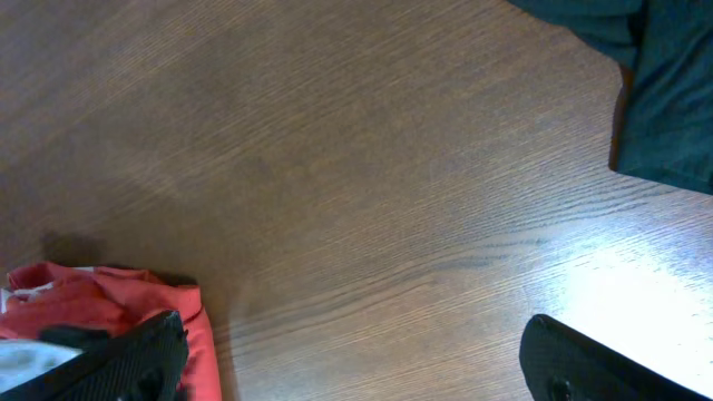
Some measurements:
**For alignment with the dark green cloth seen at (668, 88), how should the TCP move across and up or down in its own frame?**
Right 21.9 centimetres and up 3.8 centimetres

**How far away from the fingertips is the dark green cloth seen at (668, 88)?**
Approx. 29.2 centimetres

